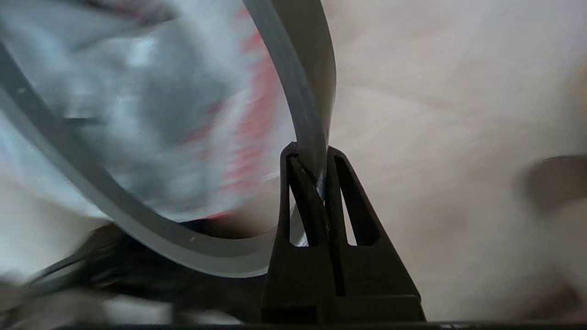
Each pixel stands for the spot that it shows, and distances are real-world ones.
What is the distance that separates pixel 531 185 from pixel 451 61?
0.952 feet

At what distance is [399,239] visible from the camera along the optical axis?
2.191 feet

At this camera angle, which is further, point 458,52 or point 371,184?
point 371,184

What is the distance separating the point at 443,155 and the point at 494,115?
0.100 meters

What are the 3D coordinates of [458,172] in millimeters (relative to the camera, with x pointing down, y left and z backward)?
(10, -303, -545)

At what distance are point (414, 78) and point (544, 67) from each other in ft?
0.578

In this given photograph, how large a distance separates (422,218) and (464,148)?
0.180 meters

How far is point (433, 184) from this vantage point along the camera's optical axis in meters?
0.566

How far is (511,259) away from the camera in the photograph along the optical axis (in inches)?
26.78

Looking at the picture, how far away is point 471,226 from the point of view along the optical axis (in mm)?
628

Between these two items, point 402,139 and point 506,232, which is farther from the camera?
point 506,232

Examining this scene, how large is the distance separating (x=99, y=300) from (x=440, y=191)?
607 mm

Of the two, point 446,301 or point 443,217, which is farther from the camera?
point 446,301

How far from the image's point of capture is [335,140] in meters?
0.522

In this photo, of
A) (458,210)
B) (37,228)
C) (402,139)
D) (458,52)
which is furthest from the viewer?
(37,228)

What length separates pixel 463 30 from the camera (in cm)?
39.0

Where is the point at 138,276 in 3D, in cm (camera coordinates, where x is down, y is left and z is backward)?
(17.0, 24.3, -45.4)

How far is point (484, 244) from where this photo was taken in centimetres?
66.0

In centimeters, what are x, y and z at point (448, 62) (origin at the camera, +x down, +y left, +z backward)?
(-15.0, -22.0, -42.1)

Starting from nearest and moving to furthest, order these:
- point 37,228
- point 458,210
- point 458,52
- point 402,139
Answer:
point 458,52 < point 402,139 < point 458,210 < point 37,228

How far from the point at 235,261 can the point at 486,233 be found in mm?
641

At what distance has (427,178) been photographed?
560 mm

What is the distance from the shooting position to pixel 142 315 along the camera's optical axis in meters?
0.427
